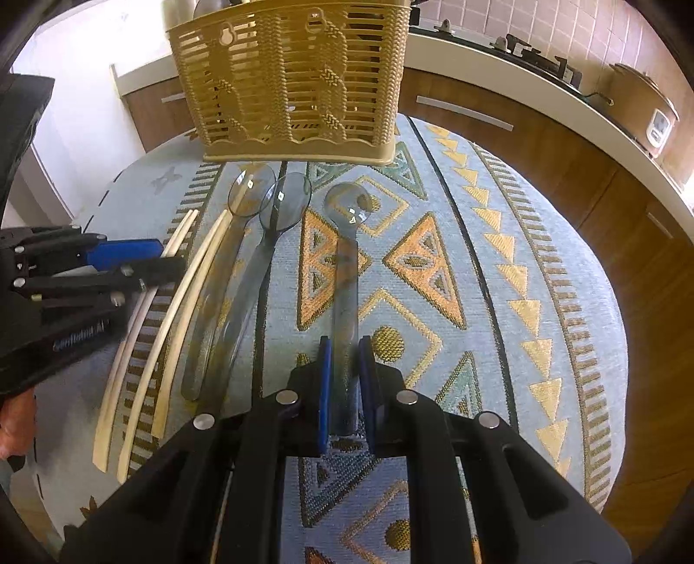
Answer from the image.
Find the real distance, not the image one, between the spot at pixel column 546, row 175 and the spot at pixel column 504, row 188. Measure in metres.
0.230 metres
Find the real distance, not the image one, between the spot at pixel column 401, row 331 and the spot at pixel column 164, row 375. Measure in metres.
0.132 metres
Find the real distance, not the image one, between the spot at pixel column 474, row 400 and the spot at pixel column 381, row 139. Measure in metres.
0.190 metres
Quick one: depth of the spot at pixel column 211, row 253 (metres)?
0.157 metres
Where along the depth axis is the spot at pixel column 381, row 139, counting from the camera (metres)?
0.187 metres
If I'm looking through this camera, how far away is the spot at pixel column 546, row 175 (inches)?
12.4 inches
